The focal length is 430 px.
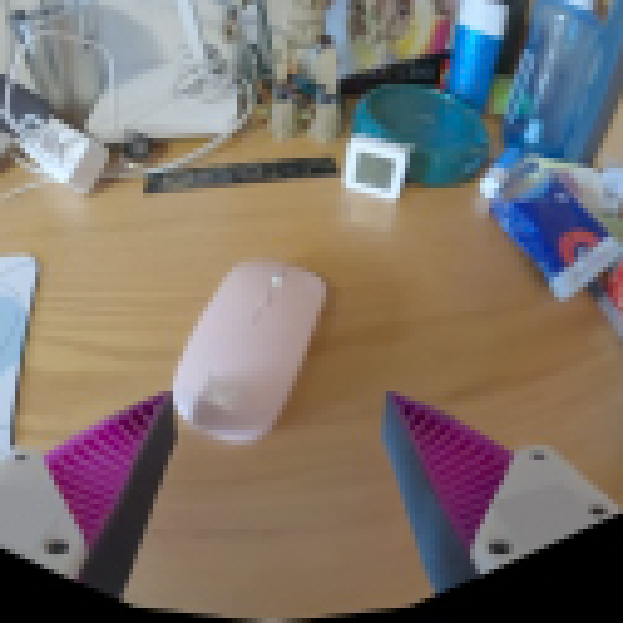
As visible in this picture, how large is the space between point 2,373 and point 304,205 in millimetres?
245

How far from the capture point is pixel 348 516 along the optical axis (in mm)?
197

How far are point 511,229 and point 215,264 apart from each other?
221 millimetres

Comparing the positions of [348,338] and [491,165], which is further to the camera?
[491,165]

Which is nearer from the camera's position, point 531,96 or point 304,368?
point 304,368

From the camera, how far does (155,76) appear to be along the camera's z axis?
1.262ft

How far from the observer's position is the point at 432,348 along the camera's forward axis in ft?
0.836

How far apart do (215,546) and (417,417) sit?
11.9 centimetres

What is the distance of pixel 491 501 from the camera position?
0.091 m

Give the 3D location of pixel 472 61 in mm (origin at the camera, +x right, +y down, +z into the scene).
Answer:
(164, -233, 349)

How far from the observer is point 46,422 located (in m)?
0.206

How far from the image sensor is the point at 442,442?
12.5 centimetres

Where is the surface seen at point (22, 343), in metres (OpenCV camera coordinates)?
(-0.180, 0.029, 0.230)

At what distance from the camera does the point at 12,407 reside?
20.5 cm

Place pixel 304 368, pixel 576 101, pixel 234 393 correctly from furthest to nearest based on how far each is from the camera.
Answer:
pixel 576 101
pixel 304 368
pixel 234 393

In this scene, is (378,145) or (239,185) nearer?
(378,145)

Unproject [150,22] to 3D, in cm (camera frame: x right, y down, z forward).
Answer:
(-16.9, -30.3, 36.2)

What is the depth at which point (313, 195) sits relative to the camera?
32.6 centimetres

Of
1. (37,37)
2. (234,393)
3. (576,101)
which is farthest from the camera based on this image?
(576,101)

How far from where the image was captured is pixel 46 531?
71mm

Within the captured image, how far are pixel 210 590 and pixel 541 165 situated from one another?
1.314ft

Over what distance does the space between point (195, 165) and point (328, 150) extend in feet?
0.385

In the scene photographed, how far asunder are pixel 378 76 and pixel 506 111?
13.9cm
